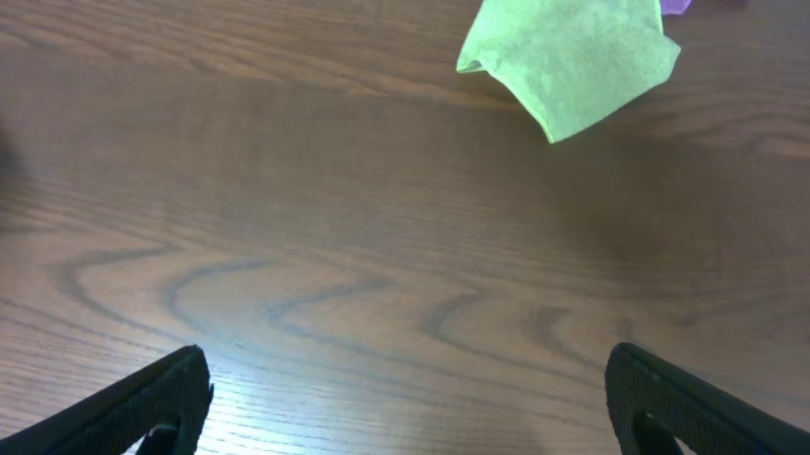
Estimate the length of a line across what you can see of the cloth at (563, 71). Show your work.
True size ≈ 19.7 cm
Opposite edges: (458, 71), (670, 71)
Apparent size = 670 - 458 = 212 px
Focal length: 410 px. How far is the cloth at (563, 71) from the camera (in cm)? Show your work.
Depth = focal length × true size / apparent size = 410 × 19.7 / 212 = 38.1 cm
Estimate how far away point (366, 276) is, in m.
0.369
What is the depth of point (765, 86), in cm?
41.3
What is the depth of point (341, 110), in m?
0.404
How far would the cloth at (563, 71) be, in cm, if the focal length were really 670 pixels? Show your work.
Depth = focal length × true size / apparent size = 670 × 19.7 / 212 = 62.3 cm
